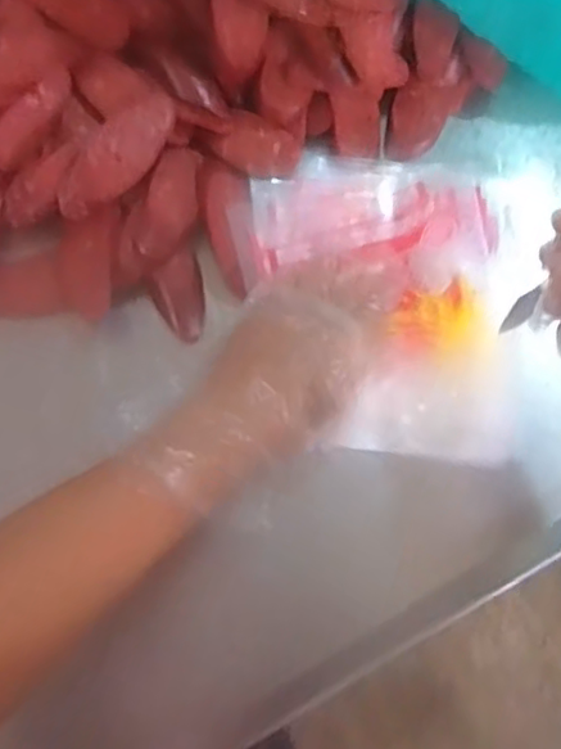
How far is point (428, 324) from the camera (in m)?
0.495
